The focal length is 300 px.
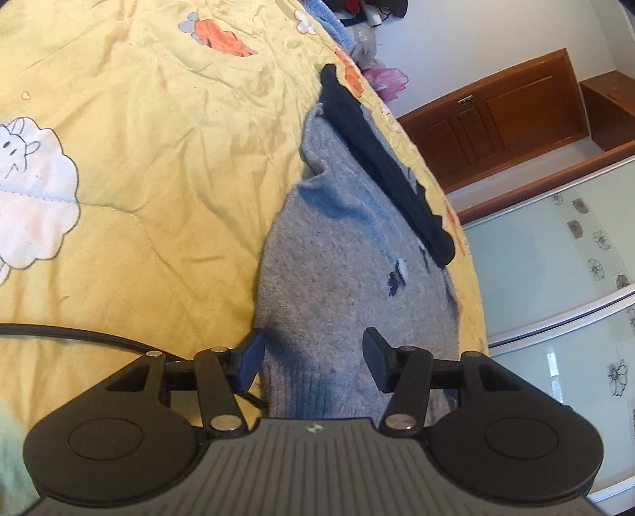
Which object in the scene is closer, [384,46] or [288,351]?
[288,351]

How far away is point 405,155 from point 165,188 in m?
0.59

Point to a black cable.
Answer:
(79,335)

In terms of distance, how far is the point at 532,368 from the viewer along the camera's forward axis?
861 millimetres

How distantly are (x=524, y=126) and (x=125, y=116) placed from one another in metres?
2.90

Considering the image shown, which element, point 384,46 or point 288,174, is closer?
point 288,174

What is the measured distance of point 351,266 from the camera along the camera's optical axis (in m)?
0.25

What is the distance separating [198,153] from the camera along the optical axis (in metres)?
0.16

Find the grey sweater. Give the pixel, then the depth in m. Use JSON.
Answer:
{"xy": [349, 278], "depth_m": 0.246}

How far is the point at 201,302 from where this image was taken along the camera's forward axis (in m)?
0.14

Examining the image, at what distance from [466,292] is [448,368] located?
2.325ft

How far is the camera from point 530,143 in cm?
201.9

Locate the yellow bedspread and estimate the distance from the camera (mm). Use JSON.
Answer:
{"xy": [139, 159], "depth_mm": 124}

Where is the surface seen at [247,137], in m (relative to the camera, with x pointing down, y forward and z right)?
(-0.090, 0.196, -0.048)

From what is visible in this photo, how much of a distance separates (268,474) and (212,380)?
0.127 feet

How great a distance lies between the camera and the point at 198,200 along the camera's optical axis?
0.15m

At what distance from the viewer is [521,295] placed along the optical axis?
107.3 centimetres

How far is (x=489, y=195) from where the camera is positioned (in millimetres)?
2312

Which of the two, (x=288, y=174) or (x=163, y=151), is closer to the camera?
(x=163, y=151)

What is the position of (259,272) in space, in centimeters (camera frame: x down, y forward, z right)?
(0.5, 17.3, -3.2)
